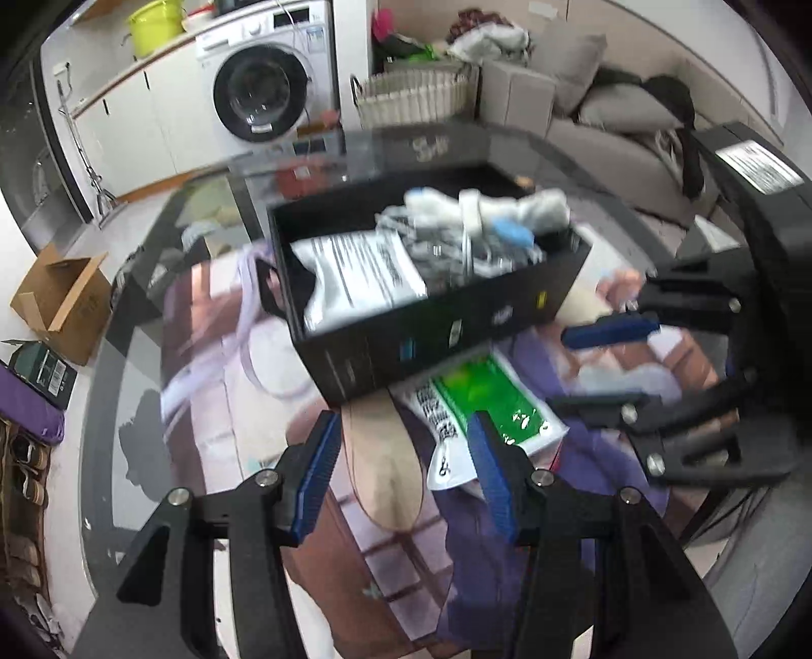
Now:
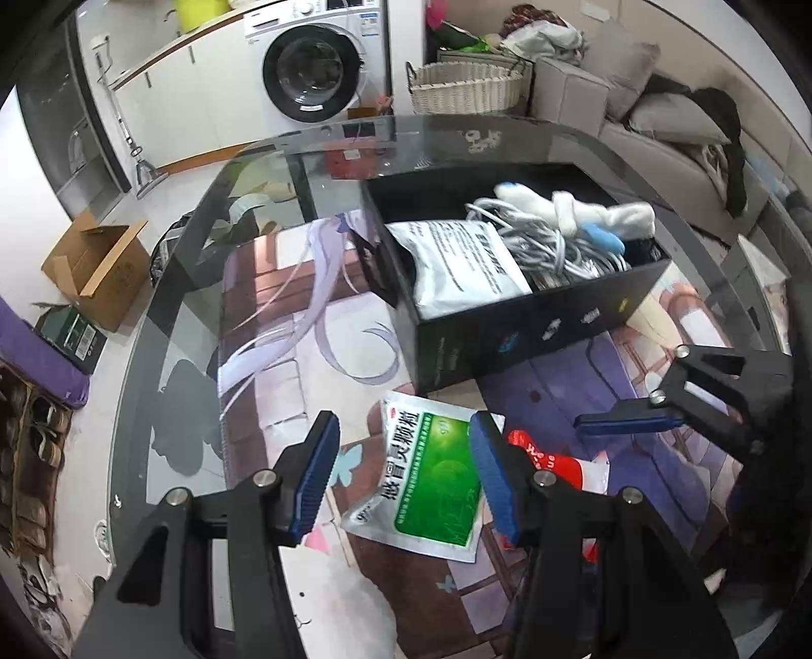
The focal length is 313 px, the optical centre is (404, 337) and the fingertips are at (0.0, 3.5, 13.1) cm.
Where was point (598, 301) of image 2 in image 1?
[509, 298]
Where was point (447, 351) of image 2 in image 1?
[339, 365]
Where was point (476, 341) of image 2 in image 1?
[365, 352]
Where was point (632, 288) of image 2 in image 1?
[549, 282]
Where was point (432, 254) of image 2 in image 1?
[329, 270]
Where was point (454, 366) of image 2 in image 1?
[353, 378]
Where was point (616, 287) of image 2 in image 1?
[529, 282]
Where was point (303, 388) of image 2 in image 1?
[230, 407]
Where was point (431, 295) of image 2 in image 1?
[320, 311]
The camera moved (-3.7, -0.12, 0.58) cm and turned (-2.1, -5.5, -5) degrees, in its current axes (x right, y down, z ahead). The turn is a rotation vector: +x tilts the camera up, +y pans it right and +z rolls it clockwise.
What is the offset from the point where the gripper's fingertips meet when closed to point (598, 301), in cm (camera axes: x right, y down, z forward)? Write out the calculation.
Same point in image 1: (509, 298)
Lens distortion: too large to triangulate
Depth ≈ 15.0 cm
Right of the camera ≈ 10.9 cm
Down from the camera ≈ -2.0 cm
From the fingertips = (right, down, depth) - fingertips = (10.9, -2.0, 15.0) - (0.0, 3.5, 13.1) = (10.9, -5.5, 1.9) cm
Between the fingers? no
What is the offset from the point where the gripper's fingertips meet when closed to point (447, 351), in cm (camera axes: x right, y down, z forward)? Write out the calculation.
Same point in image 1: (339, 365)
Lens distortion: small
With the camera's turn undone = (339, 365) rotated by (2.1, 5.5, 5) degrees = (368, 349)
Parallax in x = 368 - 447 = -79 px
Pixels from centre = 368 - 404 = -36 px
Depth = (focal length * move right - pixels from centre * move ahead) / parallax = (313 * (-3.7) - (-36) * 0.58) / (-79) = (-1158.1 - (-20.88)) / (-79) = -1137.22 / (-79) = 14.4 cm
Right of the camera = (x - centre x) * depth / focal length = (447 - 404) * 14.4 / 313 = 2.0 cm
Down from the camera = (y - centre y) * depth / focal length = (351 - 337) * 14.4 / 313 = 0.6 cm
From the fingertips = (right, down, depth) - fingertips = (2.0, 0.6, 14.4) - (0.0, 3.5, 13.1) = (2.0, -2.9, 1.3) cm
Between the fingers? no
